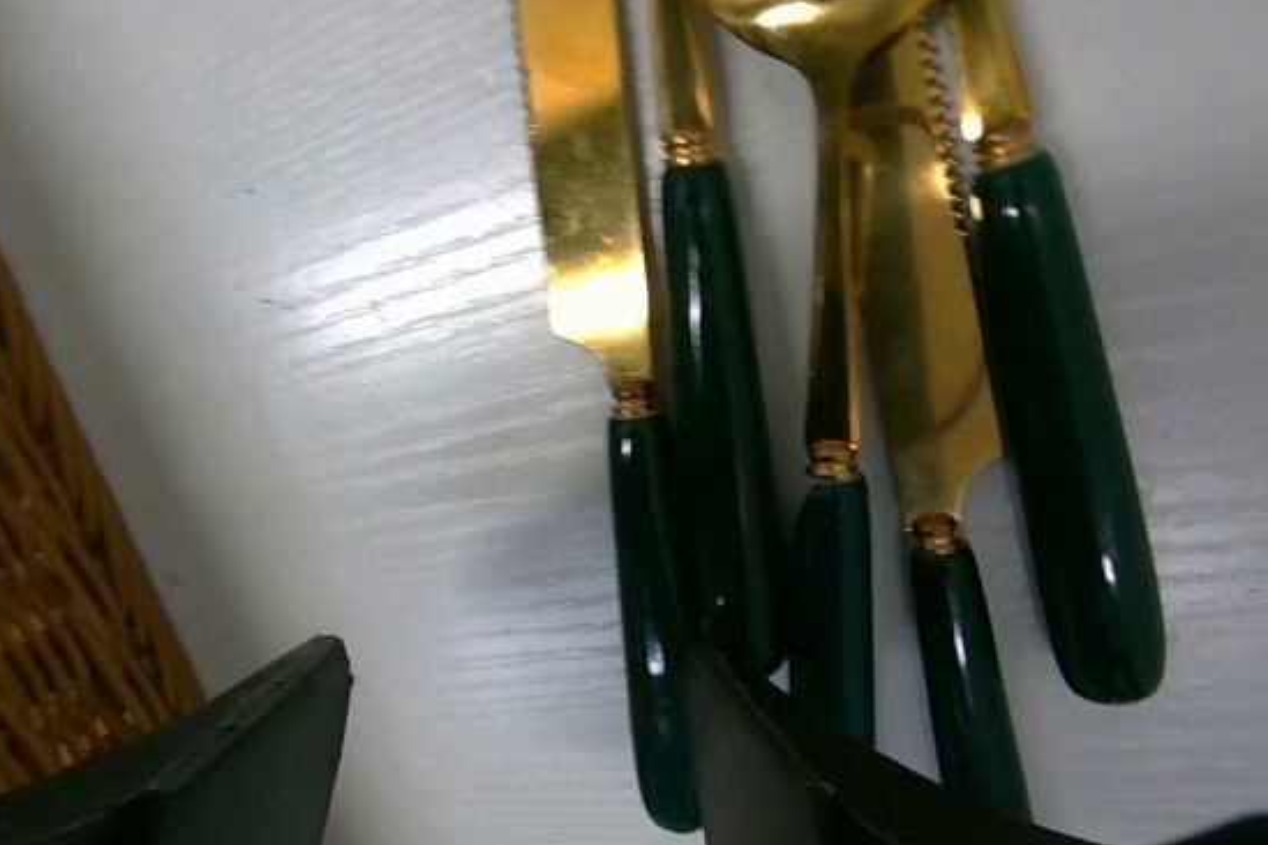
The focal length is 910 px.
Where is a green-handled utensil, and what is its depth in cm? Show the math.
Pixel: (726, 479)
Endpoints: (672, 341), (752, 330)
Span in pixels = sqrt((752 - 672)^2 + (341 - 330)^2) = 81 px
True span: about 1.2 cm
Depth = focal length * true span / span in pixels = 910 * 1.2 / 81 = 13.5 cm
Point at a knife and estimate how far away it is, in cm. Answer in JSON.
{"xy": [915, 289], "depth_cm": 12.6}
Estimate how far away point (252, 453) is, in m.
0.181
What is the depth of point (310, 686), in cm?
12.3
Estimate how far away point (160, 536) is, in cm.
19.8
